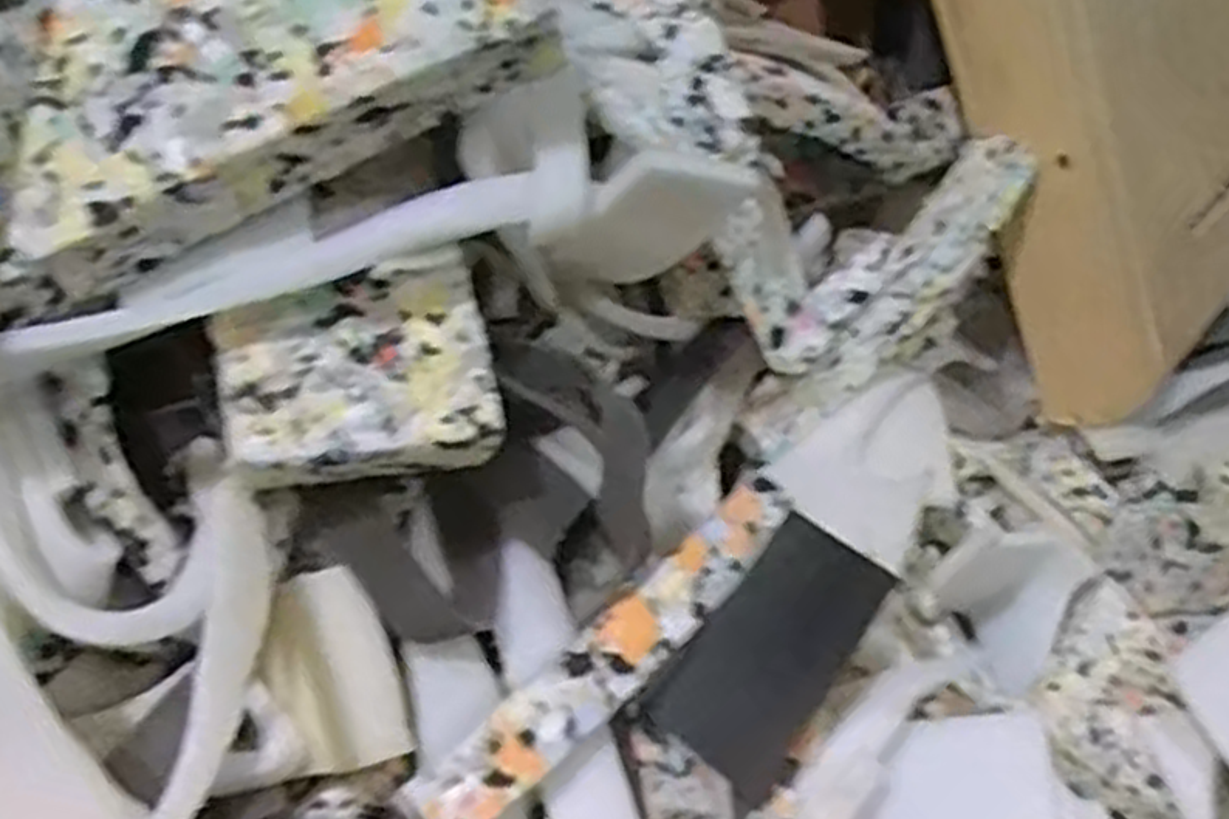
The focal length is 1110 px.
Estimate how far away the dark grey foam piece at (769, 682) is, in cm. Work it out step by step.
Endpoints: (847, 544), (698, 758)
Actual span ≈ 13.6 cm
Span in the image = √((847 − 698)² + (758 − 544)²) = 261 px
Distance from the camera = focal length × actual span ÷ span in the image = 1110 × 13.6 ÷ 261 = 57.8 cm
